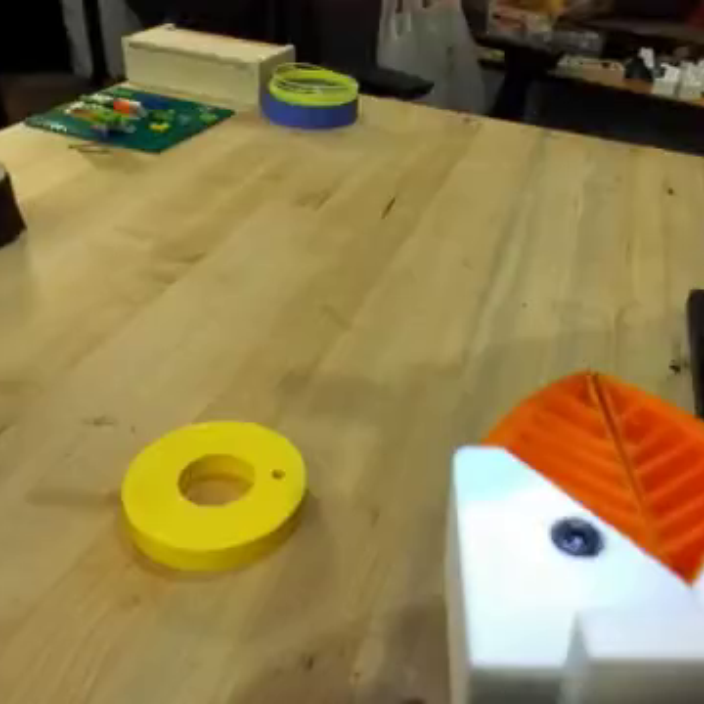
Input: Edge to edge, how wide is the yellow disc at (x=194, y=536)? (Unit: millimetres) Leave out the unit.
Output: 85
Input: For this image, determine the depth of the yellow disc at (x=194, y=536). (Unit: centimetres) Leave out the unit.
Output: 32.5
